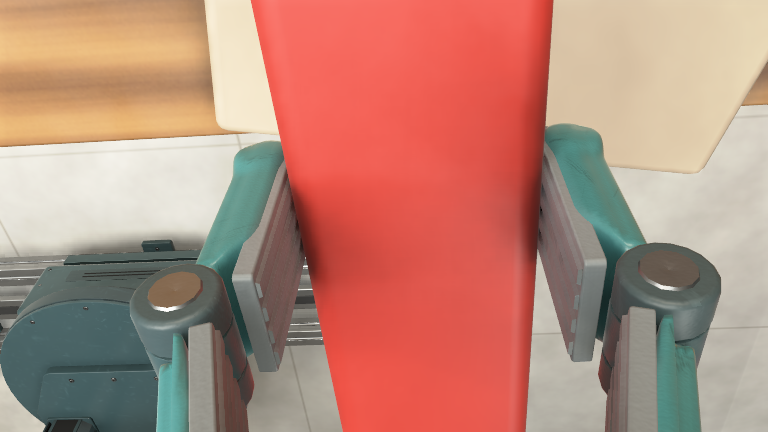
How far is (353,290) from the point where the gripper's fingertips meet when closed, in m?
0.022

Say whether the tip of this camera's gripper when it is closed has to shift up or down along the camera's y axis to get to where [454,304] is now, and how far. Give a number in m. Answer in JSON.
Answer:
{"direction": "down", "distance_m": 0.019}

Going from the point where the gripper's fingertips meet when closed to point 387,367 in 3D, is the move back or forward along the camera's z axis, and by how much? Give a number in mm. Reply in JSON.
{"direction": "forward", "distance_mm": 19}

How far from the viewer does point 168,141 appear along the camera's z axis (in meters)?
1.145

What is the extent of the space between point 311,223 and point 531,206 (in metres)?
0.043

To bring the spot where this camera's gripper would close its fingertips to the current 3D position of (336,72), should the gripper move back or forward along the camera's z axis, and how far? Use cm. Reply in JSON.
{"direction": "back", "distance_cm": 2.6}

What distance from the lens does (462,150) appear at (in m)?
0.119

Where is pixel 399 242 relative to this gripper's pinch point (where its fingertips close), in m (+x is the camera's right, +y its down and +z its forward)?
(-0.004, 0.006, -0.004)

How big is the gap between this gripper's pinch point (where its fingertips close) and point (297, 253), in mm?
27

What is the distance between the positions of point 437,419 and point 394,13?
0.106 meters

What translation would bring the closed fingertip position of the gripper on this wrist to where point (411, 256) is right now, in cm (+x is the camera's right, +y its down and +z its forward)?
(-0.1, 0.9, -0.2)

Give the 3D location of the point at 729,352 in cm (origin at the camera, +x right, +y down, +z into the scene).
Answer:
(74.6, 29.5, 141.8)

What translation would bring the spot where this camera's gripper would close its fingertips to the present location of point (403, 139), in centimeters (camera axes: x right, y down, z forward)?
(-0.3, -1.3, -1.8)

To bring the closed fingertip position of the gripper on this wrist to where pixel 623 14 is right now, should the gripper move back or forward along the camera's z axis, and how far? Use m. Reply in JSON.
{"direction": "forward", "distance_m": 0.105}

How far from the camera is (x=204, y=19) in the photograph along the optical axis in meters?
0.268

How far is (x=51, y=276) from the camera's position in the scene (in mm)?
1198

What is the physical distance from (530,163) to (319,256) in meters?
0.047

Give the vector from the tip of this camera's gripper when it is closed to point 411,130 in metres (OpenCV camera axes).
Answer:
(-0.002, -0.015, -0.020)

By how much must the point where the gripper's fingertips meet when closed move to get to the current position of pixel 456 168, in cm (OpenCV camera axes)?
(0.6, -0.9, -1.5)

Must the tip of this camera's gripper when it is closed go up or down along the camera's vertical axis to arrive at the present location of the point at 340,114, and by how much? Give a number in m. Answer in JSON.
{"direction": "up", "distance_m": 0.018}
